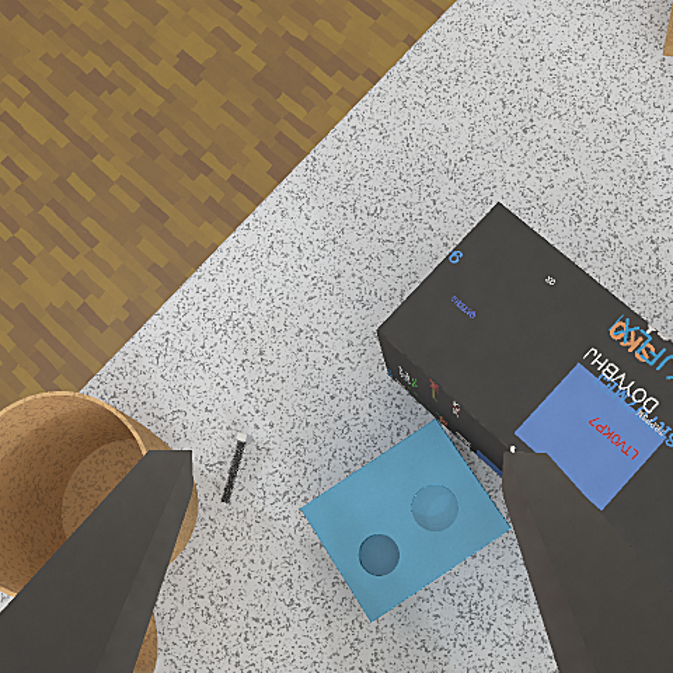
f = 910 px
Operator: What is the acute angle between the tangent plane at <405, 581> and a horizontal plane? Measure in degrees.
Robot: Approx. 0 deg.
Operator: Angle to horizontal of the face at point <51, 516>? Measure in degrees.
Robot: Approx. 84 deg.
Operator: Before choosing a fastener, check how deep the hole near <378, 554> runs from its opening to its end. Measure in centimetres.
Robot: Approx. 0.8 cm.
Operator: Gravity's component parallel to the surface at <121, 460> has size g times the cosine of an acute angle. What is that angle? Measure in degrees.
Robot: Approx. 90 deg.
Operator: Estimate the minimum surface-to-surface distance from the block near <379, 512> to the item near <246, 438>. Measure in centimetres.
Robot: Approx. 3.8 cm.
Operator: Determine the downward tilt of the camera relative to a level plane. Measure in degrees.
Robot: Approx. 75 deg.
